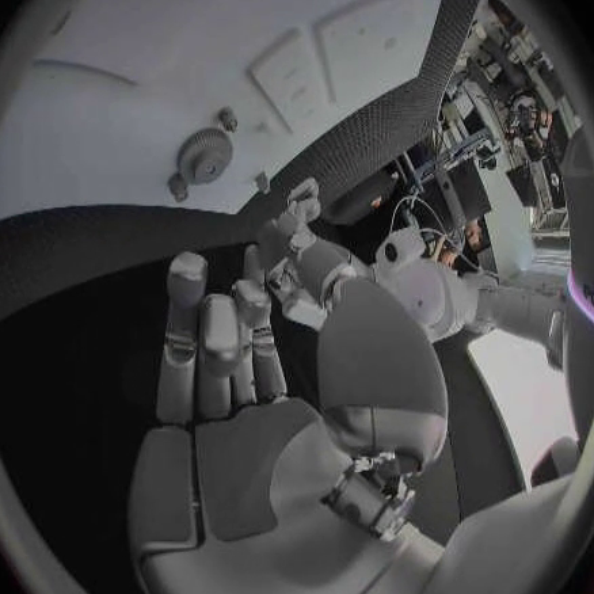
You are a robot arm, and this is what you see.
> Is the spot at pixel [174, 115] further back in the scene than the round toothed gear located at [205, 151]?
No.
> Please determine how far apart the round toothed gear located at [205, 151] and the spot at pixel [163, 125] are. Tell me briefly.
Just about 4.6 cm.
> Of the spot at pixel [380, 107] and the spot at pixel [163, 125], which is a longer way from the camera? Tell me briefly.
Probably the spot at pixel [380, 107].
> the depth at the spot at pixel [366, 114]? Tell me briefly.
24.2 cm from the camera.
